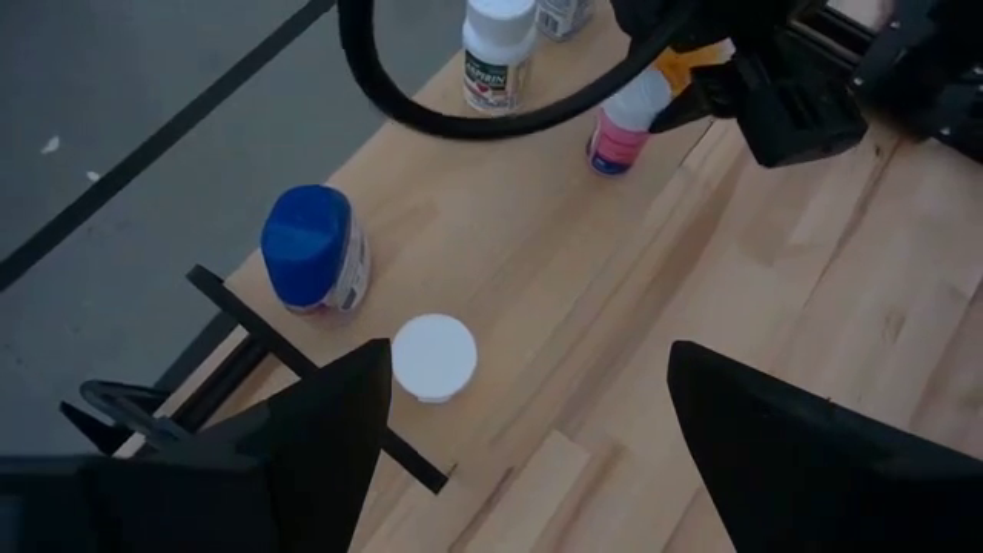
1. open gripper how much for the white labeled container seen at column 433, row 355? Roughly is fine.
44 mm
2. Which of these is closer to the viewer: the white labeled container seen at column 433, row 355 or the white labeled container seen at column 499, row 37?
The white labeled container seen at column 433, row 355
